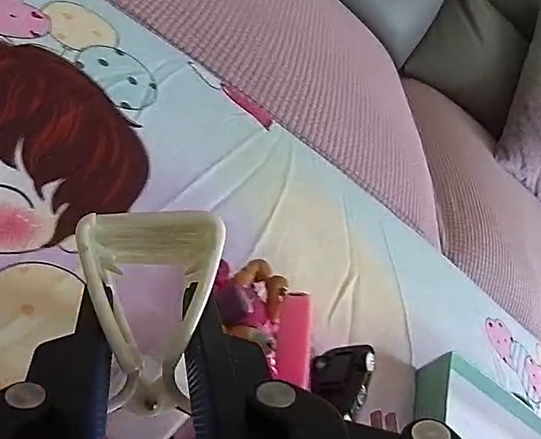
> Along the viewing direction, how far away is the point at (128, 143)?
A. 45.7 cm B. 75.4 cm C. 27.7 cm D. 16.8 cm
C. 27.7 cm
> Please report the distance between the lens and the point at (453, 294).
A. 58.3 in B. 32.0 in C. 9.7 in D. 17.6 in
D. 17.6 in
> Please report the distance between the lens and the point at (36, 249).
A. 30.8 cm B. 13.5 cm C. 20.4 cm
C. 20.4 cm
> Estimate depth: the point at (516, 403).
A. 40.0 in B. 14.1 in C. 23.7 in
B. 14.1 in
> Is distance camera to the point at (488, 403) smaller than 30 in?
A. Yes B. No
A. Yes
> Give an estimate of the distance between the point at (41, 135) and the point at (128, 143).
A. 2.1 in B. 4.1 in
A. 2.1 in
